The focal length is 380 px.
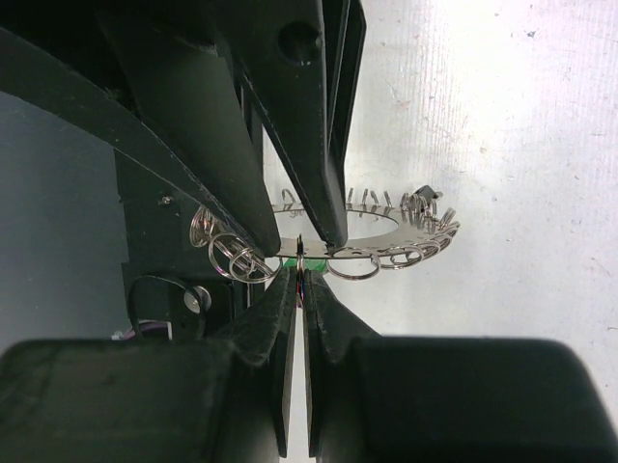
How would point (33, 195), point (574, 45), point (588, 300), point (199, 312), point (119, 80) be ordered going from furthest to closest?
point (33, 195) → point (199, 312) → point (588, 300) → point (574, 45) → point (119, 80)

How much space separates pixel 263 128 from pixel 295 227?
0.10m

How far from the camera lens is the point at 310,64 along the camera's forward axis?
75 millimetres

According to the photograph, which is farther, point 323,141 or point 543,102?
point 543,102

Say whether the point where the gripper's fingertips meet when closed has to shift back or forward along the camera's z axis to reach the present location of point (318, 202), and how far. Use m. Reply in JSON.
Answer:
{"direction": "back", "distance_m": 0.037}

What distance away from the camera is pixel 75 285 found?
16.89 inches

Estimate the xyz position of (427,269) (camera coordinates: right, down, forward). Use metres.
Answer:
(0.110, 0.036, 0.348)

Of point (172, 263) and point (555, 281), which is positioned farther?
point (172, 263)

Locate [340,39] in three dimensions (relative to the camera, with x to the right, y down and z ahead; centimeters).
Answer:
(0.9, -5.3, 10.5)

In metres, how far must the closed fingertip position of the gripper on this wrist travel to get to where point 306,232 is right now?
0.21

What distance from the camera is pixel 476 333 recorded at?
13.80 inches

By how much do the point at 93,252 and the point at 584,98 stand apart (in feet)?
1.60

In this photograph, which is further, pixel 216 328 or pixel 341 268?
pixel 216 328

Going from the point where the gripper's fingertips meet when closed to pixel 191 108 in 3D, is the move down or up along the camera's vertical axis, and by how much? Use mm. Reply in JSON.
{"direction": "up", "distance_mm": 48}

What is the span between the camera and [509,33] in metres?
0.30

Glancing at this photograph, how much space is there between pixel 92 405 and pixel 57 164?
1.494 feet

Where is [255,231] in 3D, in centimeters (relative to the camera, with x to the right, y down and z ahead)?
(-1.7, 0.1, 12.7)

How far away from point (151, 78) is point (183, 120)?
1.3 centimetres

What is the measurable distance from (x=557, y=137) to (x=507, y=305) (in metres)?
0.15

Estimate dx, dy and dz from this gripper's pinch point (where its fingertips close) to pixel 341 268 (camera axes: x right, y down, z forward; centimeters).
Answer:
(3.6, 1.8, 21.3)

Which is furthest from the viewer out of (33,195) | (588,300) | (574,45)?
(33,195)

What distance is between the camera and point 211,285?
38.4cm

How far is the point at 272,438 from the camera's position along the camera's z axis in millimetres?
68

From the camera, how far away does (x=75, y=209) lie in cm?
40.8

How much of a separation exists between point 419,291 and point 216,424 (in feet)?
1.11

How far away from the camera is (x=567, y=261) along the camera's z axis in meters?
0.32

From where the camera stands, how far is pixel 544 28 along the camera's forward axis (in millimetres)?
293
